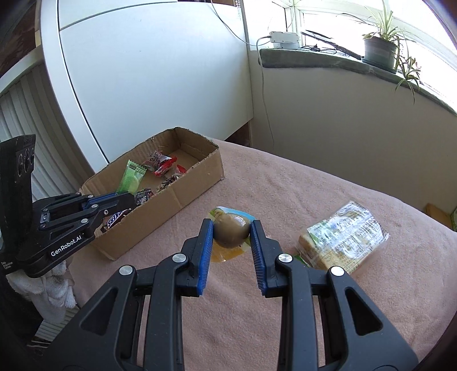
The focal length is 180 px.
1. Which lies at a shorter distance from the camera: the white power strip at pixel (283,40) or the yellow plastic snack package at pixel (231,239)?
yellow plastic snack package
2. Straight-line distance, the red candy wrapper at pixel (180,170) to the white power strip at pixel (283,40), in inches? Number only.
25.1
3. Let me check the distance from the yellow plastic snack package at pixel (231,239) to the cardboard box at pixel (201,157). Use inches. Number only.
10.2
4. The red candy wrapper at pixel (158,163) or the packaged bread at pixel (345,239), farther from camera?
red candy wrapper
